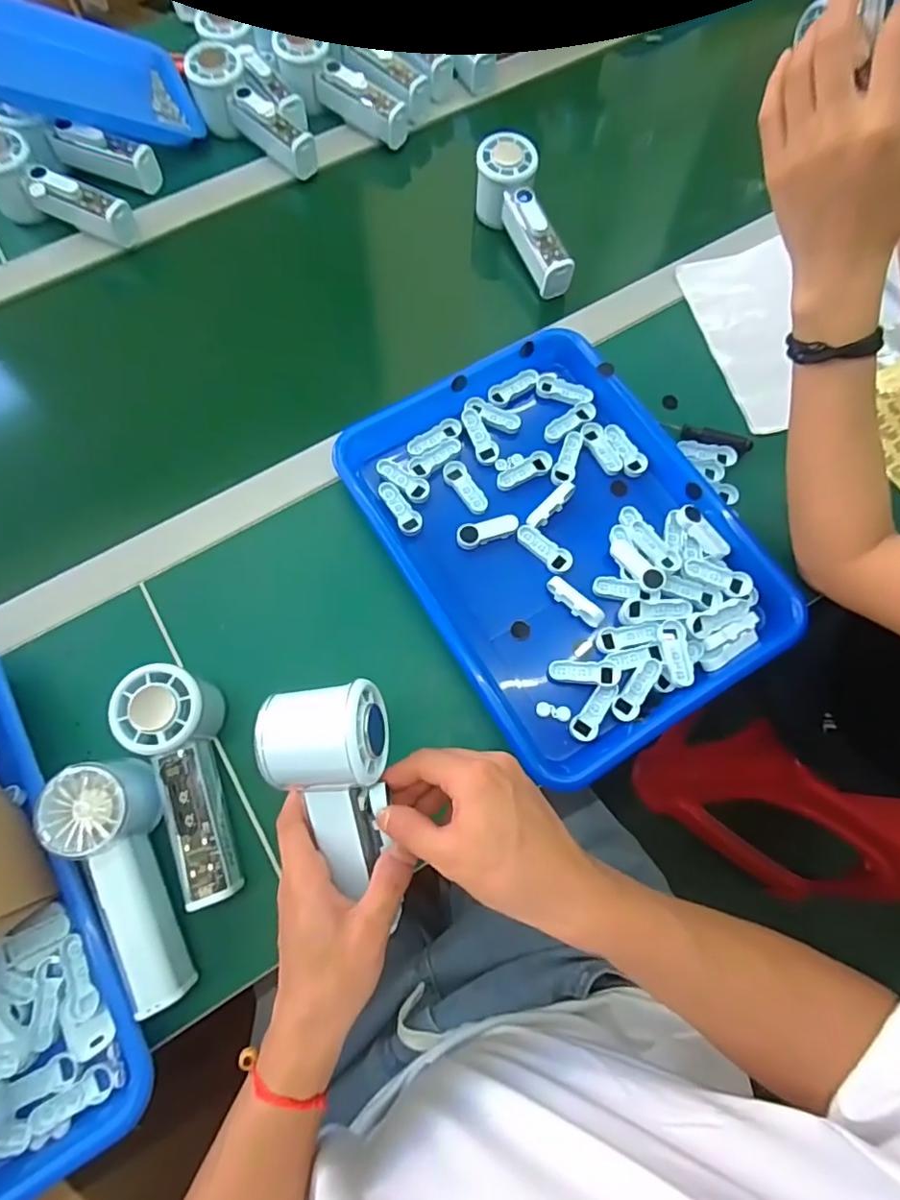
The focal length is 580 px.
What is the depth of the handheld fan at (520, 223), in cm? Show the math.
Endpoints: (490, 134), (546, 300)
Physical size ≈ 17.0 cm
Apparent size = √((546 - 490)² + (300 - 134)²) = 175 px
Depth = focal length · physical size / apparent size = 580 · 17.0 / 175 = 56.3 cm
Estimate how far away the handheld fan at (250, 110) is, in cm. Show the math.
Endpoints: (189, 48), (313, 177)
Physical size ≈ 18.4 cm
Apparent size = √((313 - 189)² + (177 - 48)²) = 179 px
Depth = focal length · physical size / apparent size = 580 · 18.4 / 179 = 59.6 cm
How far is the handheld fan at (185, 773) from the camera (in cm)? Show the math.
Endpoints: (145, 664), (240, 890)
Physical size ≈ 17.0 cm
Apparent size = √((240 - 145)² + (890 - 664)²) = 245 px
Depth = focal length · physical size / apparent size = 580 · 17.0 / 245 = 40.2 cm
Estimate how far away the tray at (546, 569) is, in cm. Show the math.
Endpoints: (458, 372), (686, 716)
Physical size ≈ 33.8 cm
Apparent size = √((686 - 458)² + (716 - 372)²) = 413 px
Depth = focal length · physical size / apparent size = 580 · 33.8 / 413 = 47.5 cm
